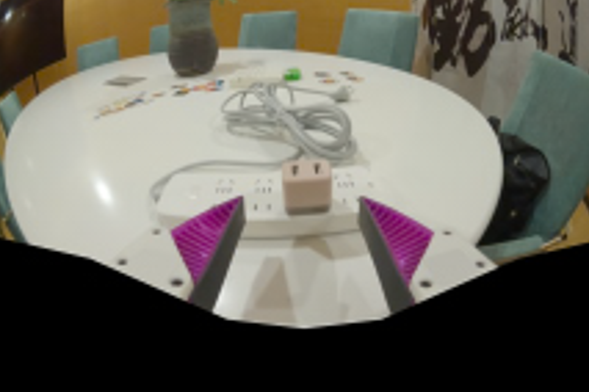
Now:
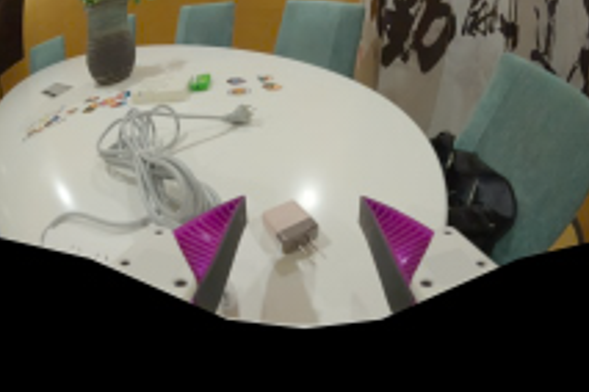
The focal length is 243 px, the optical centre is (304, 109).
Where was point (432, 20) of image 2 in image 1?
[476, 27]
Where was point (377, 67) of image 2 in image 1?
[430, 72]
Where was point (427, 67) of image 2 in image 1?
[473, 71]
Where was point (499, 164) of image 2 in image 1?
[534, 141]
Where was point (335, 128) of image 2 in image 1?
[415, 105]
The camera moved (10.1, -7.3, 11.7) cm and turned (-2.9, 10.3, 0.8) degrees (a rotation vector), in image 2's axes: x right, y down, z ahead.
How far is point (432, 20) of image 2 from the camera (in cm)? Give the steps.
Match in image 1: (476, 27)
Lens distortion: too large to triangulate
Depth by eye ≈ 111.5 cm
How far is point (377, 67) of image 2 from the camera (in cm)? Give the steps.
Match in image 1: (430, 72)
Lens distortion: too large to triangulate
Depth by eye ≈ 125.4 cm
